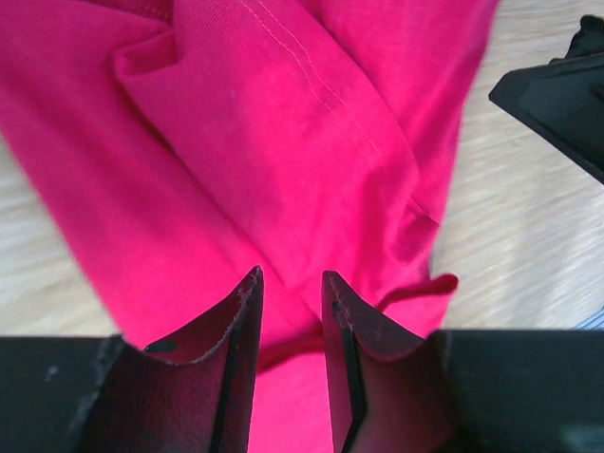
Can you tell how far pixel column 319, row 93 is from the camera? Use cm. Tell me briefly.
Somewhere near 17.2 centimetres.
What is the depth separation between pixel column 197, row 144 and pixel column 412, row 179, the farther of the two? Use cm. Tell me briefly.
5.8 centimetres.
Between pixel column 202, row 182 and pixel column 54, row 164, which is at greater depth? Answer in a sentence.
That would be pixel column 202, row 182.
